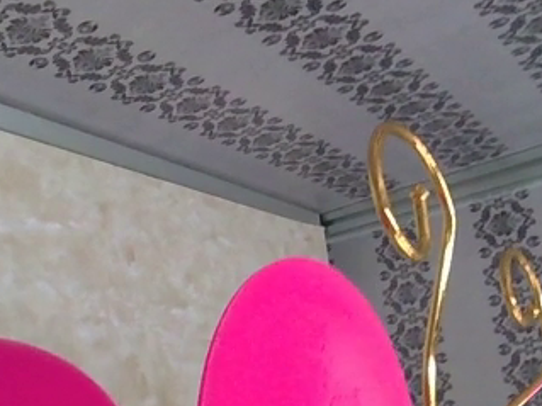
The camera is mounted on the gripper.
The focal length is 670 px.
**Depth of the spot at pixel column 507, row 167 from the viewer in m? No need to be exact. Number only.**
0.84

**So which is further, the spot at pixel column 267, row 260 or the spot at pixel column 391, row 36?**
spot at pixel column 267, row 260

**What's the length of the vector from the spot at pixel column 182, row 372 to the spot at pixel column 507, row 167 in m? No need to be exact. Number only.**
0.47

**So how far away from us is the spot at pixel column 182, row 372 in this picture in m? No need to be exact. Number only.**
0.60

